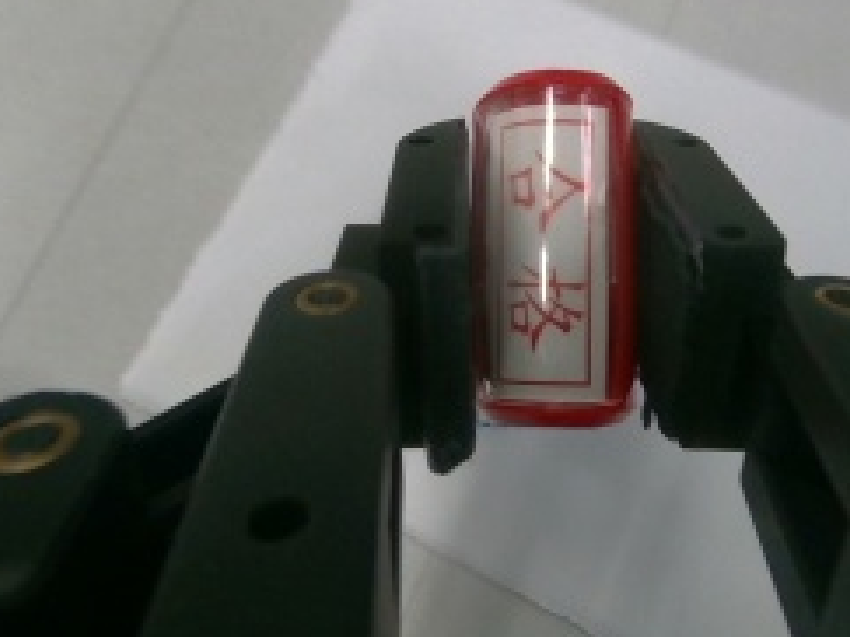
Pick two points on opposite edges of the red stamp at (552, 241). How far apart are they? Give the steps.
Actual size ≈ 4.8 cm
Endpoints: (552, 71), (552, 425)
Size in pixels = 425 - 71 = 354 px
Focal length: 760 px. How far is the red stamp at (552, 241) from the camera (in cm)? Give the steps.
Depth = focal length * actual size / size in pixels = 760 * 4.8 / 354 = 10.3 cm
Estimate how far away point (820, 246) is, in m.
0.148
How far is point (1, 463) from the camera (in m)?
0.059
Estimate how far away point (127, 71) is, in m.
0.152
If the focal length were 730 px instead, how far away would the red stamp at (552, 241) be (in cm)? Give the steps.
Depth = focal length * actual size / size in pixels = 730 * 4.8 / 354 = 9.9 cm
